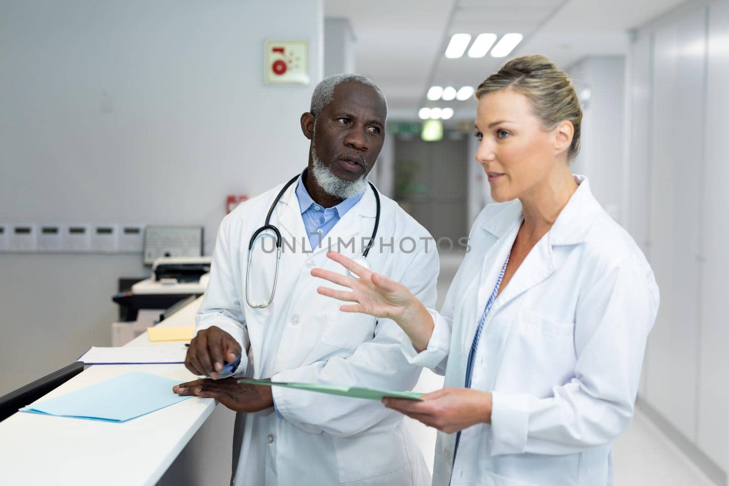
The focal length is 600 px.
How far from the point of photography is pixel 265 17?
10.8 ft

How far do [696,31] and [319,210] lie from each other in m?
2.67

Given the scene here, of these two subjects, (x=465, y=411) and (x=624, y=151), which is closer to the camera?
(x=465, y=411)

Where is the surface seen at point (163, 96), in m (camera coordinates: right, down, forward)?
(-1.10, -0.80, 3.32)

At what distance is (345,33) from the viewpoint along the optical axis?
4.46 m

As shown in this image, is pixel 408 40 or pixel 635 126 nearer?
pixel 635 126

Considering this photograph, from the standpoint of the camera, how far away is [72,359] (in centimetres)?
340

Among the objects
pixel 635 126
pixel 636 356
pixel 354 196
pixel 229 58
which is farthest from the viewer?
pixel 635 126

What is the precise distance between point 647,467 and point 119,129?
10.8ft

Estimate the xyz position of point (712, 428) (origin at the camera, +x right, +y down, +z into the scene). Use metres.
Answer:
(1.72, 0.92, 2.99)

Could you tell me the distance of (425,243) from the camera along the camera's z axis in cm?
156

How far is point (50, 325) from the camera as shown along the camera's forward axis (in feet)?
11.3

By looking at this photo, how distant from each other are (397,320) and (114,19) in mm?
2843

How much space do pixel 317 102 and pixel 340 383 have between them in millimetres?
768

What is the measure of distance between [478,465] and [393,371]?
0.31 metres

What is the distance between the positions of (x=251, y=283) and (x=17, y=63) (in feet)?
8.59

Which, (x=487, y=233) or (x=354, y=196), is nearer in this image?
(x=487, y=233)

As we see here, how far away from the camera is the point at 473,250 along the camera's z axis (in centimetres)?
140

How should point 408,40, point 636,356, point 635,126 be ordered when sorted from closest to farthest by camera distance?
point 636,356 → point 635,126 → point 408,40

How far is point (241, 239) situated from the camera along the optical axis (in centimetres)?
157

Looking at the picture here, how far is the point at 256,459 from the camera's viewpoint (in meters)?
1.51

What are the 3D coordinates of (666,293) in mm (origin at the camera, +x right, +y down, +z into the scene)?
(1818, 302, 3641)

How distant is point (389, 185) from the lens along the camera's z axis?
1295 centimetres
